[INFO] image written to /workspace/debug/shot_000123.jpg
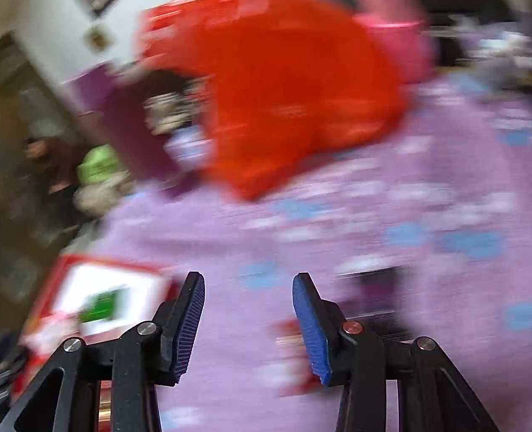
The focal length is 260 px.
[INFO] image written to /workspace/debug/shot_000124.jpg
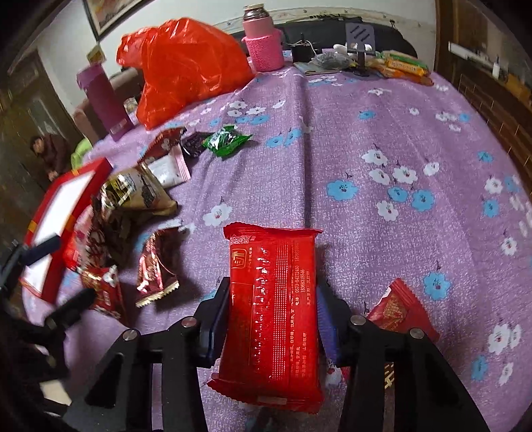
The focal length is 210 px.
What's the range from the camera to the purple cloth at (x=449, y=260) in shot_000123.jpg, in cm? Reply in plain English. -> The camera is 15.5 cm from the purple cloth at (x=449, y=260) in shot_000123.jpg.
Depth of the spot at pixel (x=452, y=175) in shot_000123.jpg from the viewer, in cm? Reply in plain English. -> It's roughly 18.9 cm from the lens.
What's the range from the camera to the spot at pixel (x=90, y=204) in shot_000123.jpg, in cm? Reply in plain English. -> About 187.3 cm from the camera.
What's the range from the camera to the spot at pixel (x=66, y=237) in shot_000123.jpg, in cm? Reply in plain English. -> Its depth is about 236.6 cm.
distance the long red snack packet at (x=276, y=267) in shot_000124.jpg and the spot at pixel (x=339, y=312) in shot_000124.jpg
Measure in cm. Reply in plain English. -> Roughly 4.1 cm in a straight line.
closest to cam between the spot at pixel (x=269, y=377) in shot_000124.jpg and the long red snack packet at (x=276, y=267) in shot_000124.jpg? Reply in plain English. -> The spot at pixel (x=269, y=377) in shot_000124.jpg is nearer.
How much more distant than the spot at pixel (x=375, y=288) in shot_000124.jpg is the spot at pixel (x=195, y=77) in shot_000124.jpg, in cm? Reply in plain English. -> It's 20.1 cm deeper.
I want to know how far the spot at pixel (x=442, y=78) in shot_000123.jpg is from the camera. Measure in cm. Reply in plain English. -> It's roughly 27.2 cm from the lens.
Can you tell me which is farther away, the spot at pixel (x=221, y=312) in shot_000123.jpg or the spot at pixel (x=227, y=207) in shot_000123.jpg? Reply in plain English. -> The spot at pixel (x=227, y=207) in shot_000123.jpg.
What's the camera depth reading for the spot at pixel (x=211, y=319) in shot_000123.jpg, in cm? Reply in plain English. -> 21.3 cm from the camera.
